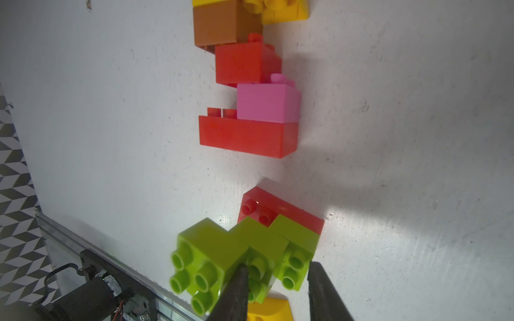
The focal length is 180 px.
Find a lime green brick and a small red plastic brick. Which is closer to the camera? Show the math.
Lime green brick: pixel (209, 253), depth ≈ 8.0 cm
Small red plastic brick: pixel (263, 206), depth ≈ 12.7 cm
Compare the depths: 8.0 < 12.7
Closer to the camera: lime green brick
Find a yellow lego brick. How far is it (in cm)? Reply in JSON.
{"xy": [273, 310], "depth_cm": 16.0}
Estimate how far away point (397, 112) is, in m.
0.102
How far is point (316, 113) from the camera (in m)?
0.119
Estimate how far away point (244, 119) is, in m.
0.108
